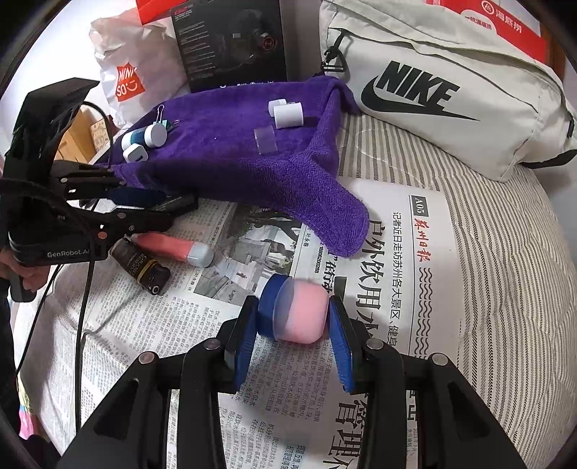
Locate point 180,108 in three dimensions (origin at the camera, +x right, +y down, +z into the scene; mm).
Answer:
(-201, -244, 302)

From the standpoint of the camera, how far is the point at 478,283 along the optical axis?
120 millimetres

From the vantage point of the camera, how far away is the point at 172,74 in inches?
11.66

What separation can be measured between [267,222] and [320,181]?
0.053m

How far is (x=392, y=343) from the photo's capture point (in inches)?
4.22

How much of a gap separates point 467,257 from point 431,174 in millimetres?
96

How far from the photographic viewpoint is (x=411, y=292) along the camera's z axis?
12.1 cm

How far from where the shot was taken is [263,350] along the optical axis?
0.113 m

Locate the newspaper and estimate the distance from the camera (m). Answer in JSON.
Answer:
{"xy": [396, 288], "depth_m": 0.124}

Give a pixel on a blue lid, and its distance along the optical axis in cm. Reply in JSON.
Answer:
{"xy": [270, 306], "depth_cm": 10.5}

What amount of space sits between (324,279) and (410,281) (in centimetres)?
5.6

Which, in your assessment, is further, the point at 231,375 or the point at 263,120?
the point at 263,120

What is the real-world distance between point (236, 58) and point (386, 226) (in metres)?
0.381

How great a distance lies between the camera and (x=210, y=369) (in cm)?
6.4

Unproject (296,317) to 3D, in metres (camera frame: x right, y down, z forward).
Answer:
(0.001, 0.036, 0.106)

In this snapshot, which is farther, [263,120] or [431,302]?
[263,120]

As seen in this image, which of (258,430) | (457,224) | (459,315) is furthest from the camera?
(457,224)

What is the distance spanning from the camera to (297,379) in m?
0.102

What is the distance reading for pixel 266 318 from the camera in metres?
0.104
